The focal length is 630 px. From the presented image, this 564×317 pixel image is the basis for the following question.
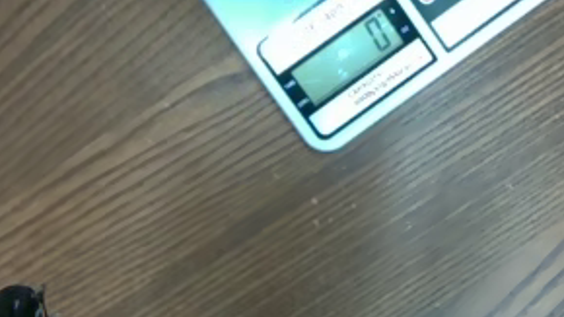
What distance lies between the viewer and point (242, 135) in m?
0.32

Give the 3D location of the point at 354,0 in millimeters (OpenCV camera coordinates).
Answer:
(35, -74, 292)

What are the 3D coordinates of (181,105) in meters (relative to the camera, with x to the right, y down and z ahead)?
(-0.049, -0.027, 0.323)

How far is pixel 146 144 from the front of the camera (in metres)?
0.33

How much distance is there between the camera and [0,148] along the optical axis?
1.093 ft

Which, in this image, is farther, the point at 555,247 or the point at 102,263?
the point at 102,263

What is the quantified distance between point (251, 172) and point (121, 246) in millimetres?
74

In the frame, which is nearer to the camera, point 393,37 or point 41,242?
point 393,37

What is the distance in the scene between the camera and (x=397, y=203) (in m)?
0.32

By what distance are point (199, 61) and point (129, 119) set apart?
0.149 feet

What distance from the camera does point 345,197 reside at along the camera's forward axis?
12.50 inches

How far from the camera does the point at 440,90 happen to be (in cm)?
31.0

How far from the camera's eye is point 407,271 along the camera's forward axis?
0.32 meters

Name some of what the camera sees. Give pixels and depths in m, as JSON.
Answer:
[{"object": "scale", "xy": [374, 41], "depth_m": 0.294}]

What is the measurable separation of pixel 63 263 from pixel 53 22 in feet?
0.40

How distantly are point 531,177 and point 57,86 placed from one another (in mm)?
242

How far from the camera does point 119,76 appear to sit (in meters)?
0.33
